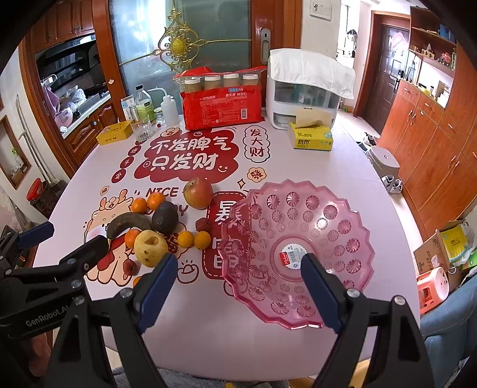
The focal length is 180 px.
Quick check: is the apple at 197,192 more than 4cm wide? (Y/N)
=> Y
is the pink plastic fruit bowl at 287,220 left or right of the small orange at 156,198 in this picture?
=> right
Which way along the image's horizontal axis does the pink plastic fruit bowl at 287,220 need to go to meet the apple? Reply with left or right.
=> left
